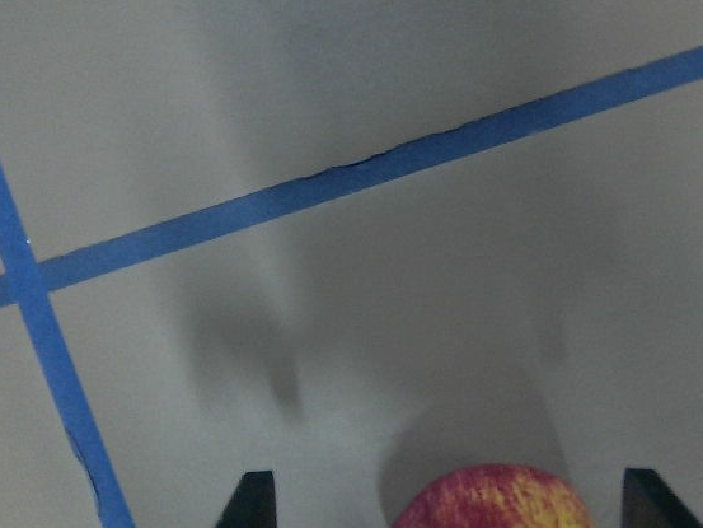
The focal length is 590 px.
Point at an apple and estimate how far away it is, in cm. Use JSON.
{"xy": [500, 517], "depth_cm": 14.8}
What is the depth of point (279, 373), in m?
0.19
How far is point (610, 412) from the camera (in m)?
0.20
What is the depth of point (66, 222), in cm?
18.2
